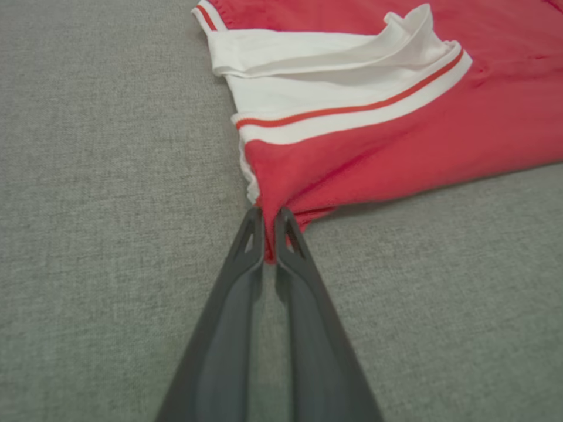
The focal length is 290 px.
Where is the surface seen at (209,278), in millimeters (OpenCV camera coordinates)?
(-28, 25, 107)

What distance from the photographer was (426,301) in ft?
0.387

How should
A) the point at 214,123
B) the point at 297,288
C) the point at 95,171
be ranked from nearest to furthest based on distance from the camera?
1. the point at 297,288
2. the point at 95,171
3. the point at 214,123

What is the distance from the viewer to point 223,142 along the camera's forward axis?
5.45 inches

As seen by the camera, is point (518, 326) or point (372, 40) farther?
point (372, 40)

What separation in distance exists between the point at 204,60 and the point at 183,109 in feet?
0.155

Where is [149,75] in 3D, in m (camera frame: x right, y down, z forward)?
(-0.076, -0.078, 0.156)

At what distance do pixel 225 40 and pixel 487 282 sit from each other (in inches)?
7.10

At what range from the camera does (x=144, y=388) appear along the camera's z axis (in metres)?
0.089

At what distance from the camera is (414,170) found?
139 millimetres

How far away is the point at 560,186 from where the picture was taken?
0.520ft

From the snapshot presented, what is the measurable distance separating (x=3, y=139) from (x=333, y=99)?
0.535 ft

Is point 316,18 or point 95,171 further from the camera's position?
point 316,18

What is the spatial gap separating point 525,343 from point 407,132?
4.10 inches

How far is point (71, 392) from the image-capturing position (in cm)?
8.5

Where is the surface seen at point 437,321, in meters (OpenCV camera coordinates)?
(0.060, 0.043, 0.116)

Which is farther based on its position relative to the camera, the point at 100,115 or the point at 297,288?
the point at 100,115

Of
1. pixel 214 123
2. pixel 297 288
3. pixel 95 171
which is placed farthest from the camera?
pixel 214 123

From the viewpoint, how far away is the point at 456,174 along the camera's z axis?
0.477ft

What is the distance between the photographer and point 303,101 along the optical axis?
144 mm

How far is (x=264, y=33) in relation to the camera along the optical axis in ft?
0.536

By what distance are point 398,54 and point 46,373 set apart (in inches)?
8.24

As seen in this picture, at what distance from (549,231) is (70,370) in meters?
0.210
